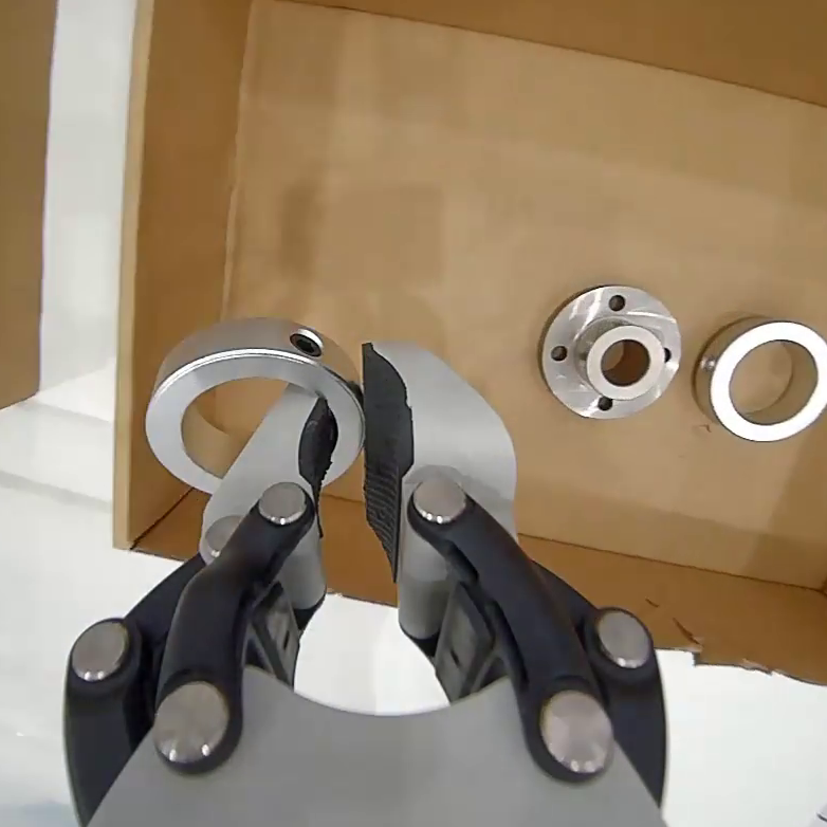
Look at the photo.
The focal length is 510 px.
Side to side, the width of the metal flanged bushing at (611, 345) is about 0.055 m.
